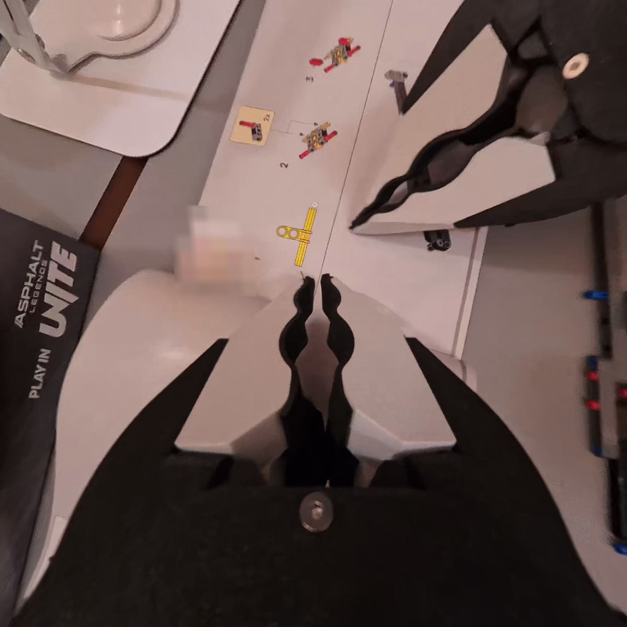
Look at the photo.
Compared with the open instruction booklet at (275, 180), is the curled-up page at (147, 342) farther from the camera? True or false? false
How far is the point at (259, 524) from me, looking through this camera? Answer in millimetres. 48
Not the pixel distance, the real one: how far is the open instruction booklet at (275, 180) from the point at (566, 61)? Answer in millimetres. 153
